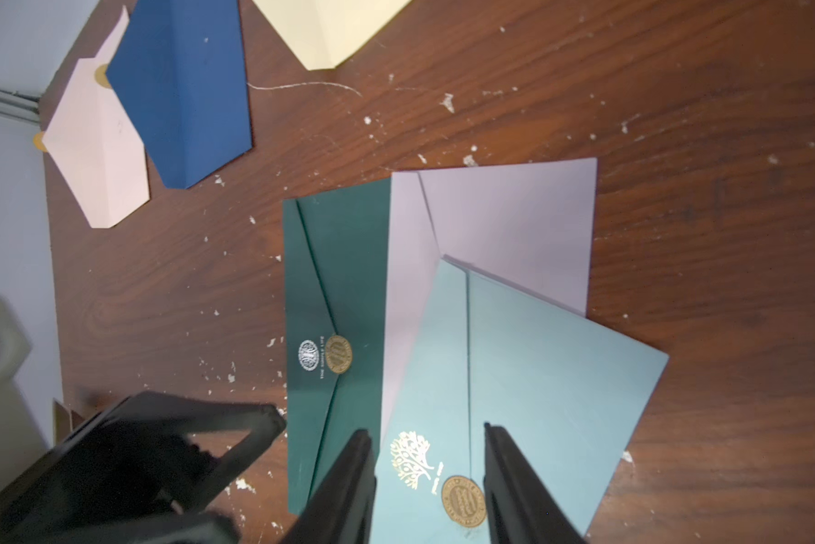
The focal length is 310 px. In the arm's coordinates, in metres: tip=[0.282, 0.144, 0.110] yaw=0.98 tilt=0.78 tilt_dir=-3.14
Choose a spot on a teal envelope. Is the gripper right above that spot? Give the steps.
Teal envelope: pixel (511, 364)
Where the gripper would land: (491, 392)
Gap right in the picture ≈ 0.012 m
Gap up in the picture ≈ 0.015 m
Picture right, in the arm's axes = (cos(yaw), sin(yaw)) = (cos(0.98), sin(0.98)) = (0.557, 0.830)
Picture up, in the arm's axes = (-sin(yaw), cos(yaw)) = (-0.830, 0.557)
Move = gap right × picture right + gap up × picture up = 0.012 × (0.557, 0.830) + 0.015 × (-0.830, 0.557) = (-0.006, 0.018) m
Goal = tip + move = (0.282, 0.144) + (-0.006, 0.018) = (0.276, 0.162) m
Distance to move = √((-0.006)² + 0.018²) = 0.019 m
Lined up (within 0.02 m)? 0.019 < 0.02, so yes
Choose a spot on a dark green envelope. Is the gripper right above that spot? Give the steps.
Dark green envelope: pixel (335, 225)
Where the gripper would land: (491, 392)
Gap right in the picture ≈ -0.117 m
Gap up in the picture ≈ 0.103 m
Picture right, in the arm's axes = (cos(yaw), sin(yaw)) = (cos(0.98), sin(0.98)) = (0.557, 0.830)
Picture up, in the arm's axes = (-sin(yaw), cos(yaw)) = (-0.830, 0.557)
Move = gap right × picture right + gap up × picture up = -0.117 × (0.557, 0.830) + 0.103 × (-0.830, 0.557) = (-0.151, -0.040) m
Goal = tip + move = (0.282, 0.144) + (-0.151, -0.040) = (0.131, 0.104) m
Distance to move = √((-0.151)² + (-0.040)²) = 0.156 m
Lined up (within 0.02 m)? 0.156 ≥ 0.02, so no
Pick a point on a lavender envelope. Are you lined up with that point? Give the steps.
Lavender envelope: pixel (505, 219)
Where the gripper would land: (491, 392)
Gap right in the picture ≈ 0.012 m
Gap up in the picture ≈ 0.089 m
Picture right, in the arm's axes = (cos(yaw), sin(yaw)) = (cos(0.98), sin(0.98)) = (0.557, 0.830)
Picture up, in the arm's axes = (-sin(yaw), cos(yaw)) = (-0.830, 0.557)
Move = gap right × picture right + gap up × picture up = 0.012 × (0.557, 0.830) + 0.089 × (-0.830, 0.557) = (-0.067, 0.060) m
Goal = tip + move = (0.282, 0.144) + (-0.067, 0.060) = (0.215, 0.204) m
Distance to move = √((-0.067)² + 0.060²) = 0.090 m
Lined up (within 0.02 m)? 0.090 ≥ 0.02, so no
